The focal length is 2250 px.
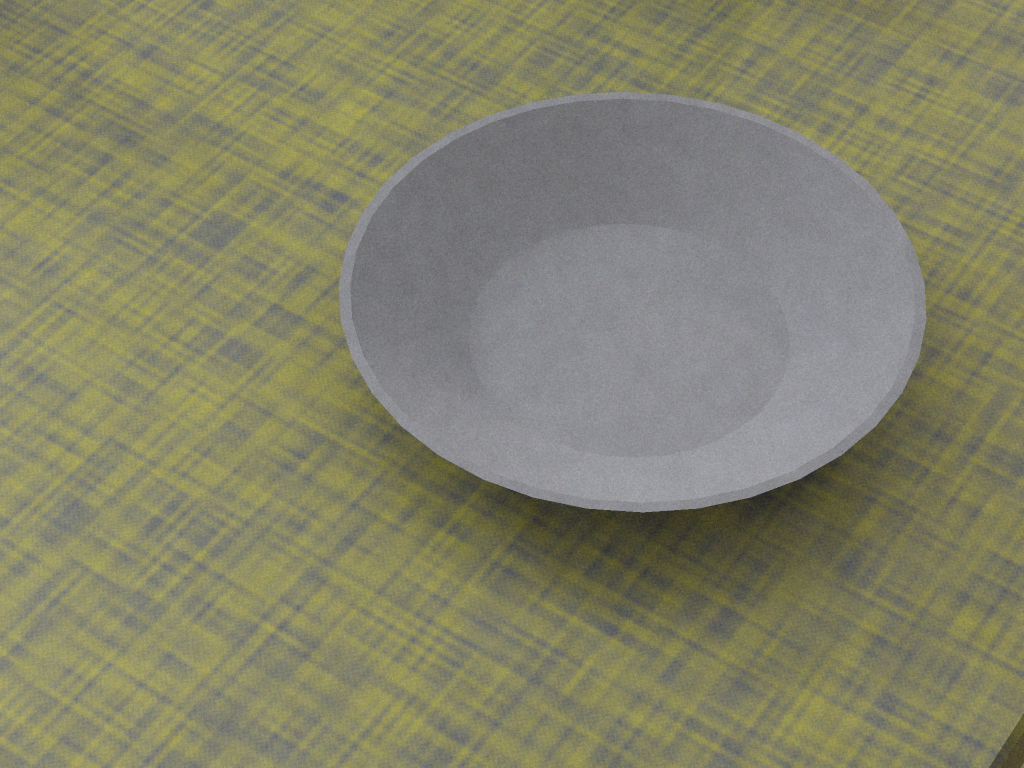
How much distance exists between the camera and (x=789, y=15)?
0.70m

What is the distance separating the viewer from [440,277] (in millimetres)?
614

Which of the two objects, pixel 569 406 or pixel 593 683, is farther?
pixel 569 406

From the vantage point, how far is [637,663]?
0.54m

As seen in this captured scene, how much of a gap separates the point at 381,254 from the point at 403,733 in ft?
0.46

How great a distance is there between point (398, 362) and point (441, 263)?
0.04 m

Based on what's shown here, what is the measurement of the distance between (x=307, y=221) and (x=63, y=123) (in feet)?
0.28

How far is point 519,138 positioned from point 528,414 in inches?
3.61

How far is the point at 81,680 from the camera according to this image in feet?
1.76

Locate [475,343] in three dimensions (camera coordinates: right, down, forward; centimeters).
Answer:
(-1.0, -1.1, 60.5)

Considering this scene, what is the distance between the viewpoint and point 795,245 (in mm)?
621

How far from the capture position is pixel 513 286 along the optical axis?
0.62 meters

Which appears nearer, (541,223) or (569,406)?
(569,406)

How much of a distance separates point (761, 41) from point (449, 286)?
0.15 metres

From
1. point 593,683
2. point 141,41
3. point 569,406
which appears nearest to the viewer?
point 593,683

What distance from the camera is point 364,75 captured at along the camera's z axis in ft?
2.25

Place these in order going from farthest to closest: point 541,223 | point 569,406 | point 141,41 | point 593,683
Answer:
point 141,41, point 541,223, point 569,406, point 593,683

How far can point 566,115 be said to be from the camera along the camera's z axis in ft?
2.10

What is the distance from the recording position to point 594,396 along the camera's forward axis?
592 mm

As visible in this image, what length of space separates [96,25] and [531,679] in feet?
0.92

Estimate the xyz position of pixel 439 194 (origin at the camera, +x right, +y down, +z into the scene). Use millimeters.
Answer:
(-20, -53, 624)

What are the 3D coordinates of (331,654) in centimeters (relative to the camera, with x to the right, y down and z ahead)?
(-4.4, 6.5, 54.2)

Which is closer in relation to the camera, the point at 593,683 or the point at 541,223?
the point at 593,683
